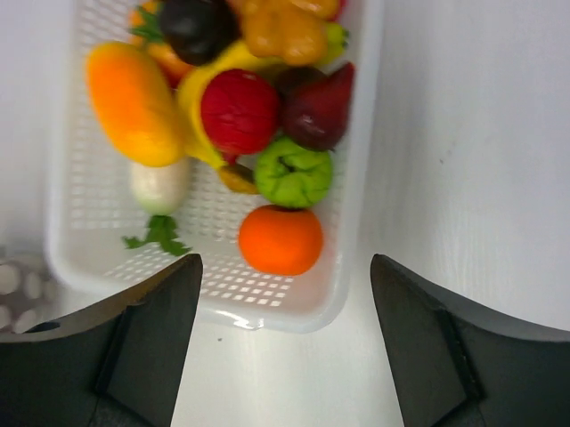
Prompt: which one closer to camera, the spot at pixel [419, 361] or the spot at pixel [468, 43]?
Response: The spot at pixel [419, 361].

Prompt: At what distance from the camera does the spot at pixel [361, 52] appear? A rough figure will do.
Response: 238 mm.

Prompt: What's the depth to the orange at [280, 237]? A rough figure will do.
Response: 282 mm.

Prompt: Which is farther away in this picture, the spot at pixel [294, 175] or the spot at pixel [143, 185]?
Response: The spot at pixel [143, 185].

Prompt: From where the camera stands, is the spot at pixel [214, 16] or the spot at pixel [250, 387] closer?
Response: The spot at pixel [214, 16].

